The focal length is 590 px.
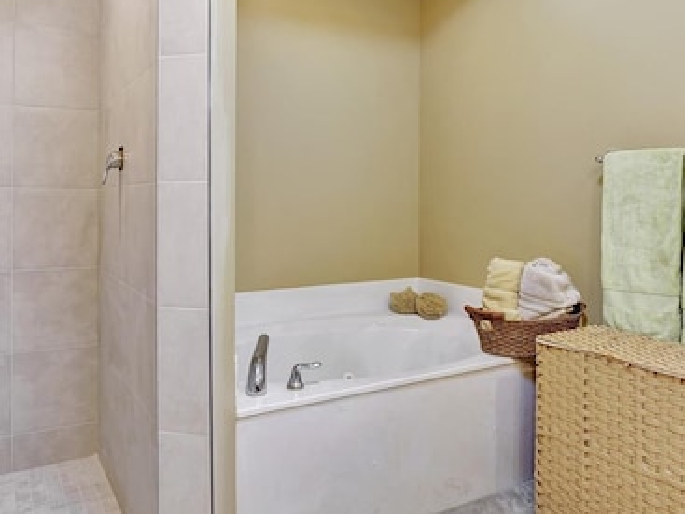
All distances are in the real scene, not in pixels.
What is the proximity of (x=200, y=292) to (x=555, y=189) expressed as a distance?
63.9 inches

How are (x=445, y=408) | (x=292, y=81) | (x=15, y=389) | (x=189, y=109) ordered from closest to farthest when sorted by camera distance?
(x=189, y=109)
(x=445, y=408)
(x=15, y=389)
(x=292, y=81)

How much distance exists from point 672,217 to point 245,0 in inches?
78.6

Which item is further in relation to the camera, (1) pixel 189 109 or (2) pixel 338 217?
(2) pixel 338 217

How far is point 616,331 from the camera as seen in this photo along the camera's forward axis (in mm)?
2001

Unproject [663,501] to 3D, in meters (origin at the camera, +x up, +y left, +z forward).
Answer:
(-0.67, -0.88, 1.60)

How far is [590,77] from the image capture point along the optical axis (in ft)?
7.43

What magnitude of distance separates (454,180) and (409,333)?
32.4 inches

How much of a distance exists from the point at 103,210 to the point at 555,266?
69.7 inches

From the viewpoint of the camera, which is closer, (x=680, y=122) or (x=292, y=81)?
(x=680, y=122)

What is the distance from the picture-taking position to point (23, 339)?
238 centimetres

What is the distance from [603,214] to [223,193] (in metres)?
1.36

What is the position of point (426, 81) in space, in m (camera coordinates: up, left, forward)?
(0.95, -0.45, 3.16)

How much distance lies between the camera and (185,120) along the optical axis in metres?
1.46

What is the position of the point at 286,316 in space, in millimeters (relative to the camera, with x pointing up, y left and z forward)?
(-288, 269, 2859)

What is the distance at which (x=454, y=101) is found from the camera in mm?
2966

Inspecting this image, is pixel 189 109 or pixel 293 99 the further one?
pixel 293 99

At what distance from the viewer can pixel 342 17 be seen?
116 inches

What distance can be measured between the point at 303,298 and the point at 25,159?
4.35 ft

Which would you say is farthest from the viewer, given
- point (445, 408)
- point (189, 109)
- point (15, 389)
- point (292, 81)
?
point (292, 81)

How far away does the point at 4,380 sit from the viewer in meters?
2.36

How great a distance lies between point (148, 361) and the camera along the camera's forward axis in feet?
5.25

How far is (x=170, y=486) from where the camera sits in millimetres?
1495
